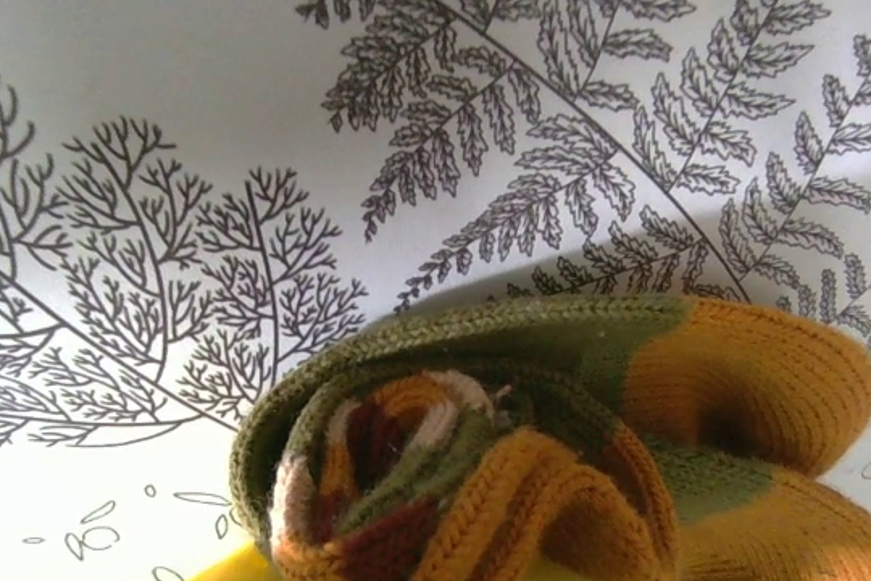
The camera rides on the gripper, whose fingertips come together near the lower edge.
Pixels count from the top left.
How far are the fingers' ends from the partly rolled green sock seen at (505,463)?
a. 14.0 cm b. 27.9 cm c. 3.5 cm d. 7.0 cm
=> c.
